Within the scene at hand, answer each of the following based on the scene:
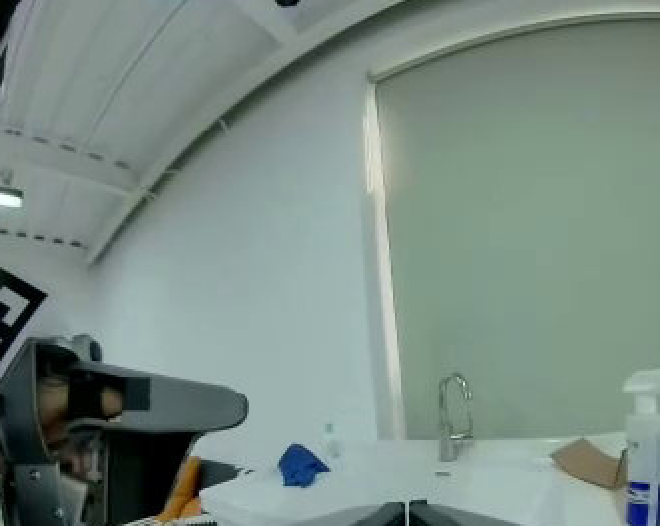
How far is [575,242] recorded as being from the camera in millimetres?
819

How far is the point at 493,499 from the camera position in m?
0.434

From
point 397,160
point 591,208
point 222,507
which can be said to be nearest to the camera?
point 222,507

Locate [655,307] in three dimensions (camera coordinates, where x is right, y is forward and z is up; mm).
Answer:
(1008, 596, -61)

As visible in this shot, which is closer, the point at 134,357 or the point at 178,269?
the point at 178,269

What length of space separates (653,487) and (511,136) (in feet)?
4.139

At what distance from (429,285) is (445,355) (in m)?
0.276

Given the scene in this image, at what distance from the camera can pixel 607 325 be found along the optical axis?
67.5 cm

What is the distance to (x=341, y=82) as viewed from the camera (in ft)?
5.168

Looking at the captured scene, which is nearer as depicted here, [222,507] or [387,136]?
[222,507]

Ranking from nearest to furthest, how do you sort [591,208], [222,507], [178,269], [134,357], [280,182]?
[222,507], [591,208], [280,182], [178,269], [134,357]

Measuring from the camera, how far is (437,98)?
4.473ft

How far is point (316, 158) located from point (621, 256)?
131.5cm

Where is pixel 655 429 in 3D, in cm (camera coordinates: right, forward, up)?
(41.6, 19.7, -18.8)

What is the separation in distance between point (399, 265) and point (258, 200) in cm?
85.6

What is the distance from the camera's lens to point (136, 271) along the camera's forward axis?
8.565 feet

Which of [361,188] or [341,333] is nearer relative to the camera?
[341,333]

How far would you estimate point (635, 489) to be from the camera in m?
0.185

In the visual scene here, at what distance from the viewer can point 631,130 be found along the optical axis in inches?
31.49

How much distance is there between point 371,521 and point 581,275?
42.08 inches

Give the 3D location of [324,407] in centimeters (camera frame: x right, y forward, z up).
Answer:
(-4.1, 103.1, -52.8)

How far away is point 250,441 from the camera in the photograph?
4.051ft

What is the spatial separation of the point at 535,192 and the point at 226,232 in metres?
1.530
